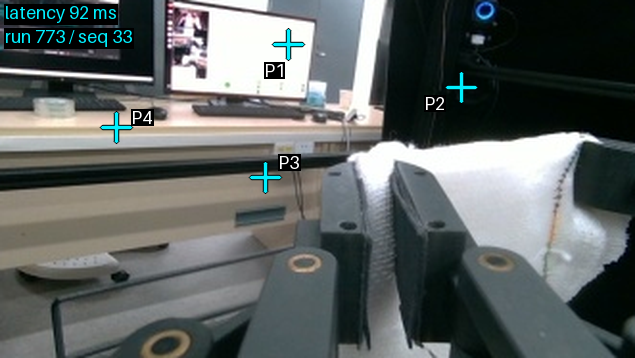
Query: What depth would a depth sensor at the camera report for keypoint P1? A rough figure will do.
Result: 1.8 meters
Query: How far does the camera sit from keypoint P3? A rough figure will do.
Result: 1.6 meters
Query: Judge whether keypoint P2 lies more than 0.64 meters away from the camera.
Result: yes
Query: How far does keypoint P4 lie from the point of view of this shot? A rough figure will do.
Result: 1.2 meters
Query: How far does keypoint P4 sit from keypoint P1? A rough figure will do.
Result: 0.8 meters
